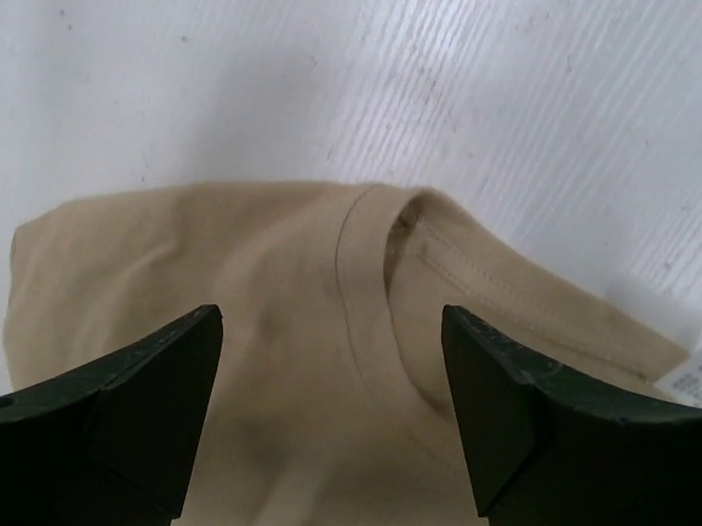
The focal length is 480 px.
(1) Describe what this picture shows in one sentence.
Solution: A piece of tan fabric with stitched hems lies on a pale, speckled surface, with two black gripper fingers reaching in from the bottom of the view.
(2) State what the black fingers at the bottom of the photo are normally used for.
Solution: Gripping and holding objects.
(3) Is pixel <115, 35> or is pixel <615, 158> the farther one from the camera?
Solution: pixel <115, 35>
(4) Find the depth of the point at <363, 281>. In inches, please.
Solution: about 6.5 in
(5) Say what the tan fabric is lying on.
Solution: A pale, speckled surface.
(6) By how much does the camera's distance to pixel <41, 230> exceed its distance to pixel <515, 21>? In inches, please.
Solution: about 1.5 in
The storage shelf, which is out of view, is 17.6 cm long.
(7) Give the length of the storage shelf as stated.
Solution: The storage shelf is 17.6 cm long.
